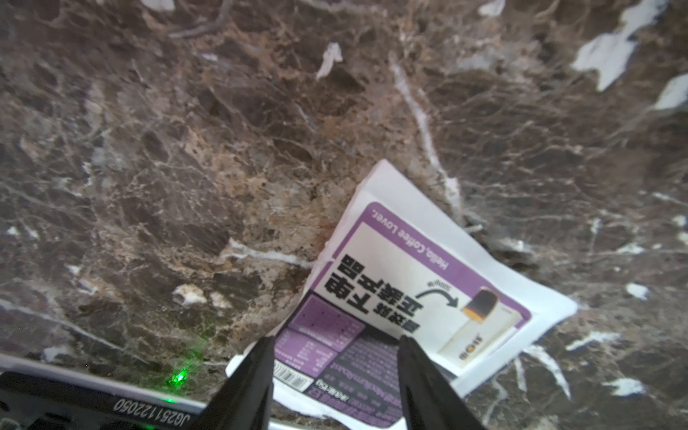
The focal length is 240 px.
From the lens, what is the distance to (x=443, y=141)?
0.260ft

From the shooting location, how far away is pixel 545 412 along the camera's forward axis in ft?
0.414

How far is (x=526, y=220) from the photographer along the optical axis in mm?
87

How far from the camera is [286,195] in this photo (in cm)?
9.2

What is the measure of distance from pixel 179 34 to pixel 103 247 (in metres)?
0.094

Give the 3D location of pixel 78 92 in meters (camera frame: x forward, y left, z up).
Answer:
(0.084, 0.090, 0.040)

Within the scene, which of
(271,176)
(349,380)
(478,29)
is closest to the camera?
(478,29)

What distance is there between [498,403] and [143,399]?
20.7 centimetres

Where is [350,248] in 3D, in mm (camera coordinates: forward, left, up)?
(94, -6, -13)

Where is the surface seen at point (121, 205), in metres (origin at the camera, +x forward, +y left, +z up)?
(0.100, 0.089, 0.004)

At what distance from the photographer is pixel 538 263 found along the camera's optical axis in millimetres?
93

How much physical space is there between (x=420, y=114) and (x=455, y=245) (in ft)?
0.155

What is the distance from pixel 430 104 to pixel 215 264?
10.3 centimetres

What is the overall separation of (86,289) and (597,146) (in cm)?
21.8

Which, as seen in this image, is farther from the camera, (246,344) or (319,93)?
(246,344)

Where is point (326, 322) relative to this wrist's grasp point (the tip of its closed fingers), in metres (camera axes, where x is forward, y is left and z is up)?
(0.011, 0.004, 0.006)

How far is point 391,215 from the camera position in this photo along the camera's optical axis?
0.089 m

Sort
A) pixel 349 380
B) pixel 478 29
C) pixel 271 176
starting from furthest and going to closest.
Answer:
1. pixel 349 380
2. pixel 271 176
3. pixel 478 29

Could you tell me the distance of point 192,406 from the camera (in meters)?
0.150

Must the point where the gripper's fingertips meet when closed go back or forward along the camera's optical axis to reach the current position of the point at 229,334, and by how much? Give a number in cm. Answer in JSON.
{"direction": "forward", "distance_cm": 2.8}

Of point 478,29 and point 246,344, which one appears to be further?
point 246,344

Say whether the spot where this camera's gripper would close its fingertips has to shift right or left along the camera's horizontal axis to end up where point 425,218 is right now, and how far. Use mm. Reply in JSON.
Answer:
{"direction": "right", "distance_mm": 33}

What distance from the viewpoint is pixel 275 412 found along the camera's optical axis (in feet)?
0.476

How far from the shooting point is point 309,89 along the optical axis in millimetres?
77

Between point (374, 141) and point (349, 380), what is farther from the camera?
point (349, 380)

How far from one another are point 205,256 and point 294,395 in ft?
0.271

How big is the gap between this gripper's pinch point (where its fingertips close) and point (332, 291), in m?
0.021
